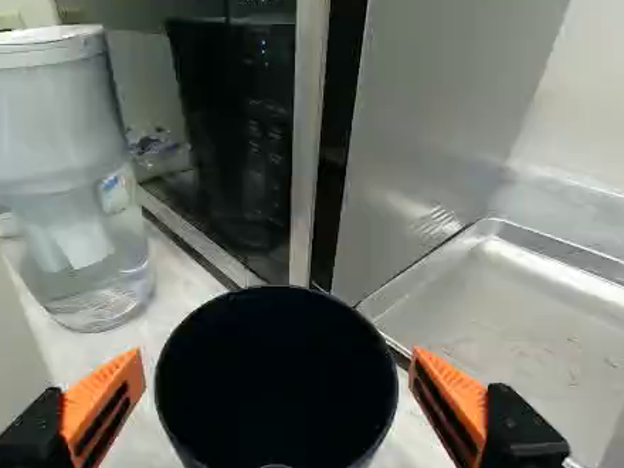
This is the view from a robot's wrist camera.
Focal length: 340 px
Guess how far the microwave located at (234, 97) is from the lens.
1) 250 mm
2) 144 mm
1
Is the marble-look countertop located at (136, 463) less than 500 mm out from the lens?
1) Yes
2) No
1
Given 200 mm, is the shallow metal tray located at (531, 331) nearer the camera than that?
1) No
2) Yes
1
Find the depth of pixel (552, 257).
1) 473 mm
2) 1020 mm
1
